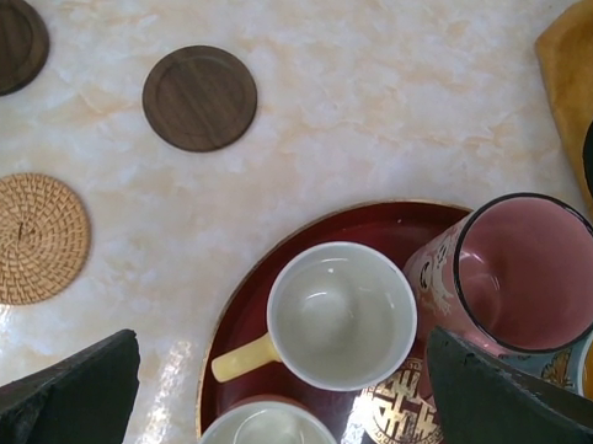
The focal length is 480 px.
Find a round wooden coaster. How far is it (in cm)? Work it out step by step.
Position in the image: (199, 91)
Opposite edges: (161, 137), (238, 60)
Size in pixels = sqrt((238 - 161)^2 + (137 - 60)^2) = 109 px
Real size: about 8.9 cm
Distance = focal length * real size / size in pixels = 480 * 8.9 / 109 = 39.2 cm
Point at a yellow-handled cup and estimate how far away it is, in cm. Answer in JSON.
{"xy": [341, 308], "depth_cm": 34.0}
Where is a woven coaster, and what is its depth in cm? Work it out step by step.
Position in the image: (21, 234)
Opposite edges: (22, 174), (22, 303)
Size in pixels = 303 - 174 = 129 px
Real size: about 9.9 cm
Distance = focal length * real size / size in pixels = 480 * 9.9 / 129 = 36.8 cm
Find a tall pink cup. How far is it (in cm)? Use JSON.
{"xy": [513, 279], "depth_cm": 33.2}
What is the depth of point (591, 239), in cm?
25.9
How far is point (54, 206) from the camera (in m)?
0.360
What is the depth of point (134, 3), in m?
0.395
